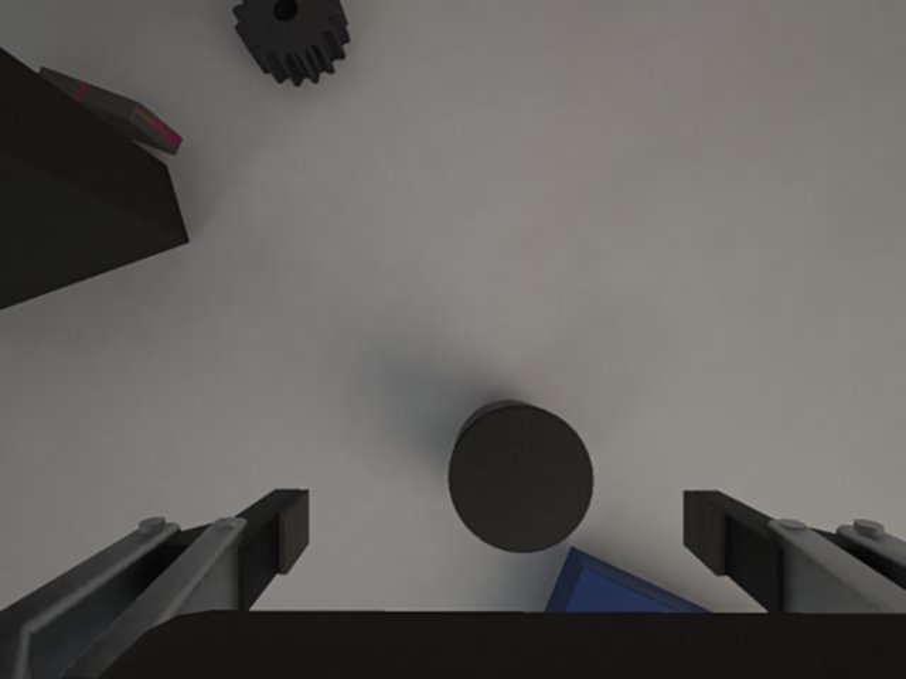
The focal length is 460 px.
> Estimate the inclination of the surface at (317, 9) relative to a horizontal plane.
about 0°
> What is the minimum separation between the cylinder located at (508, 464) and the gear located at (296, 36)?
about 195 mm
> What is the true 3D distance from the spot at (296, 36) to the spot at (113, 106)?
about 93 mm
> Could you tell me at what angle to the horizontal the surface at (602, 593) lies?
about 0°
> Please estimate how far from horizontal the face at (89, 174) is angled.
about 90°
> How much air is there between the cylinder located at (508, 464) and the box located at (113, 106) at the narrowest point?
about 210 mm
